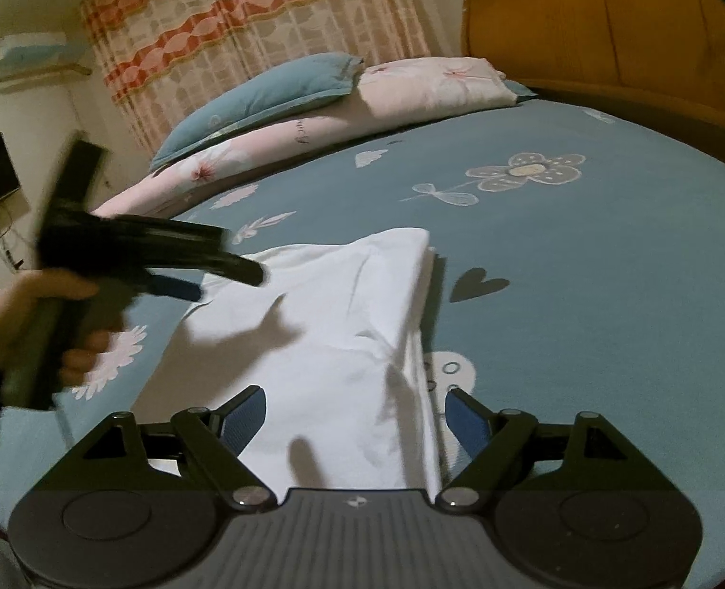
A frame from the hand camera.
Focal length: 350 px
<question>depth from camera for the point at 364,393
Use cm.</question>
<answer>Roughly 18.4 centimetres from the viewpoint.</answer>
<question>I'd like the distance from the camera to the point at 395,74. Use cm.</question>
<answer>I'd say 89.3 centimetres.</answer>
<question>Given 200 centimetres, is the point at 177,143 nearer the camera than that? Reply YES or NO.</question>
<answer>YES</answer>
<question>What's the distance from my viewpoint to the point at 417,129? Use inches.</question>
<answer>Maybe 33.4 inches.</answer>
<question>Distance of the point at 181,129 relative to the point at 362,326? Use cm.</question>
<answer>Best guess: 112.6 centimetres.</answer>
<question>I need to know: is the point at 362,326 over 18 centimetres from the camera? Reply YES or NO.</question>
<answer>YES</answer>
